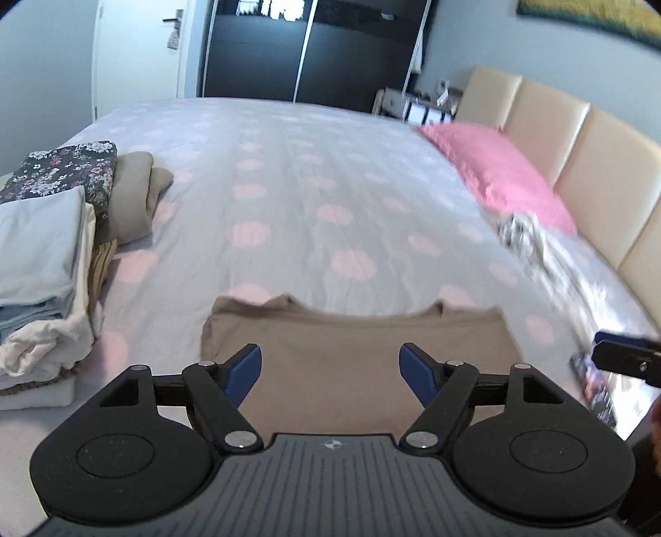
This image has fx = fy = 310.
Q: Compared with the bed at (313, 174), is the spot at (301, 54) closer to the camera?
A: no
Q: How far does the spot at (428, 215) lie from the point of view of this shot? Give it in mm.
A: Maybe 686 millimeters.
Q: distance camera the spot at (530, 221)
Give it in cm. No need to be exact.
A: The camera is 63 centimeters from the spot at (530, 221).
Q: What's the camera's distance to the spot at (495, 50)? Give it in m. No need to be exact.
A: The depth is 1.39 meters.
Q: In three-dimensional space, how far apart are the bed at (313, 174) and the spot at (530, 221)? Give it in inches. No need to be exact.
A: 21 inches
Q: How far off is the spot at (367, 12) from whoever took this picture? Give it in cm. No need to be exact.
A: It's about 192 centimeters away.
